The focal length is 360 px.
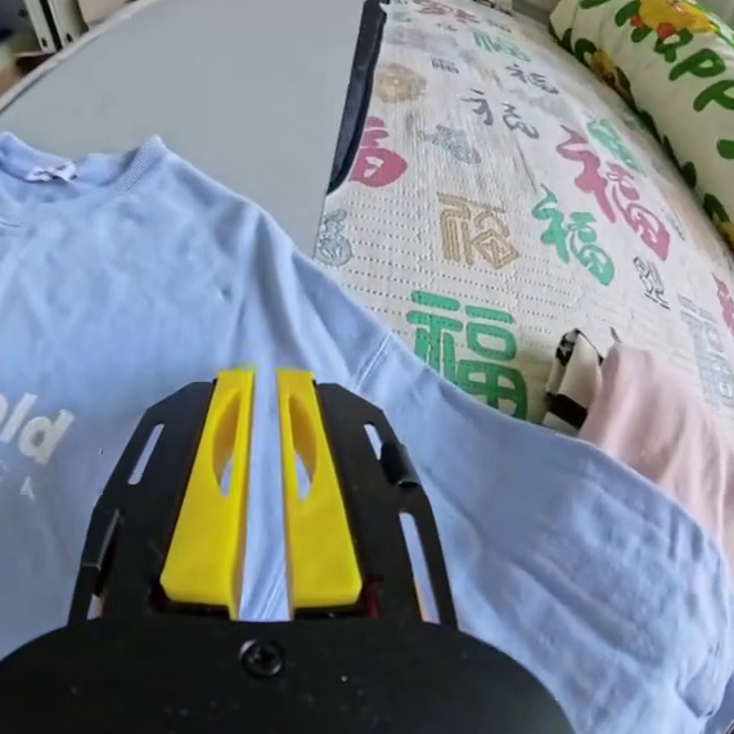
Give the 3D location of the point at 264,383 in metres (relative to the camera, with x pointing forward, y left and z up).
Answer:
(0.188, 0.055, -0.009)

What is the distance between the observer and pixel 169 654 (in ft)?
0.12

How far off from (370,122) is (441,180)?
106 mm

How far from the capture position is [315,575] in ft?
0.20

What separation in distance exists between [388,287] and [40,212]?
0.28 meters

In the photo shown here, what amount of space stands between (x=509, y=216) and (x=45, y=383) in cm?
39.7

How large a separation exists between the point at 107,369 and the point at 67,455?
0.178 feet

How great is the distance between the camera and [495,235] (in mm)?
309

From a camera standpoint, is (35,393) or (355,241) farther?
(355,241)

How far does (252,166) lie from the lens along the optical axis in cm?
26.3

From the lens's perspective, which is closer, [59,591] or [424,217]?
[59,591]

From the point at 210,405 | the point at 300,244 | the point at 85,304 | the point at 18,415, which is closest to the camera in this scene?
the point at 210,405

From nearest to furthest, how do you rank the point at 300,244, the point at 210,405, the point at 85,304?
the point at 210,405
the point at 85,304
the point at 300,244

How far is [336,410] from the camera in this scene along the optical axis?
10.0cm

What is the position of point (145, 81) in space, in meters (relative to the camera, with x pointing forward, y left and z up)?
(0.295, 0.235, 0.350)

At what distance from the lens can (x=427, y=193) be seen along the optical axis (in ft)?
1.03

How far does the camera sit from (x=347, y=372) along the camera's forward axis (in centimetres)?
21.2

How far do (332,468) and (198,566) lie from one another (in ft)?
0.12

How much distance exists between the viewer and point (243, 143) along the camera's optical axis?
27.3 cm

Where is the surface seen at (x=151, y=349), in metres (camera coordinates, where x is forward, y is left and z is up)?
(0.176, 0.119, 0.011)

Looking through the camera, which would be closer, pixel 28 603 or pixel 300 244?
pixel 28 603

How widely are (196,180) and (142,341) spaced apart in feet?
0.46

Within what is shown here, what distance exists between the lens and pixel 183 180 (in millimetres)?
230
